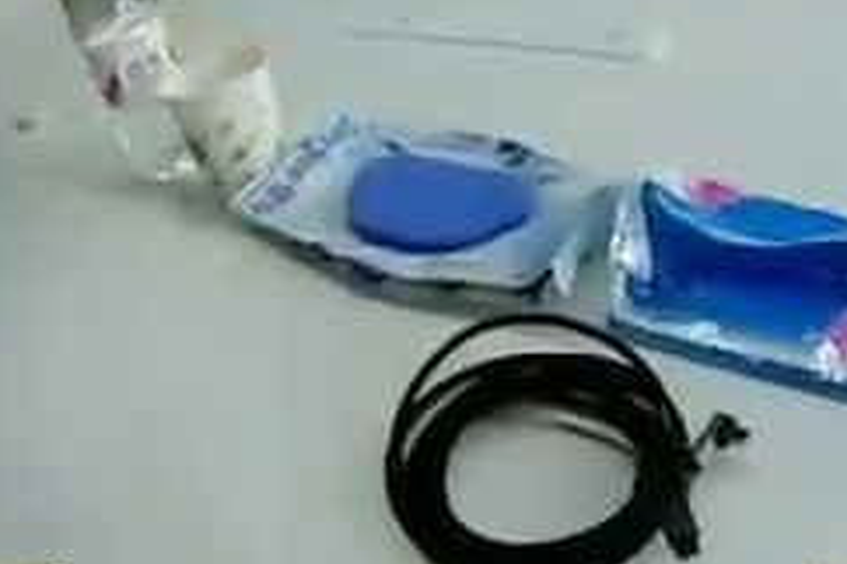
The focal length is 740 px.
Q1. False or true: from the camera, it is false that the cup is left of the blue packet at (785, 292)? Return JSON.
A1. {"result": "false"}

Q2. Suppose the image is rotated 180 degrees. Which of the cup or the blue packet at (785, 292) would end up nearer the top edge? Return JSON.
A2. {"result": "the blue packet"}

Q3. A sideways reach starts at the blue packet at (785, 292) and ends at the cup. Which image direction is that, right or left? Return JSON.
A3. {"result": "left"}

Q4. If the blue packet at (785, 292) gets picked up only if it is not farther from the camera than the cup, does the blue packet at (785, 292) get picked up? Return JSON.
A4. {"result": "yes"}

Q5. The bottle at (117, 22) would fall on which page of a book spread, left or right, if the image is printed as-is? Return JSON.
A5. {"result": "left"}

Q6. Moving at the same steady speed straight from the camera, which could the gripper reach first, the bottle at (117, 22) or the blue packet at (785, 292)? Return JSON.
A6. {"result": "the blue packet"}

